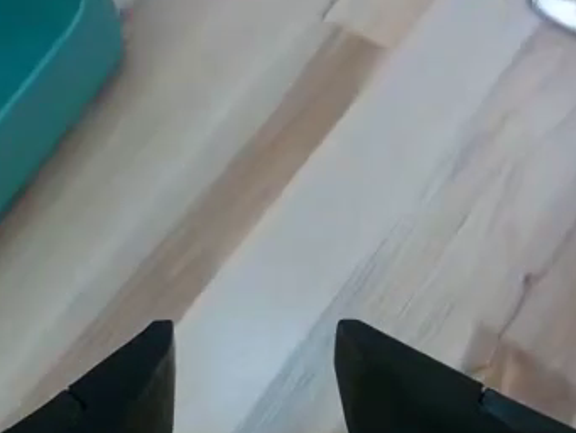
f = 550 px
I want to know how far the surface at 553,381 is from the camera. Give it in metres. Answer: 0.199 metres
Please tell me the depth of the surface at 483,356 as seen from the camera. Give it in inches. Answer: 8.0 inches
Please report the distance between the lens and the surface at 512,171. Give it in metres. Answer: 0.231 metres
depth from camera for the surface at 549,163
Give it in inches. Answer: 9.1 inches
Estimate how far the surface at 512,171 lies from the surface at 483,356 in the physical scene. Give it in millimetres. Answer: 74 millimetres
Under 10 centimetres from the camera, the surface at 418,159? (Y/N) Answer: N
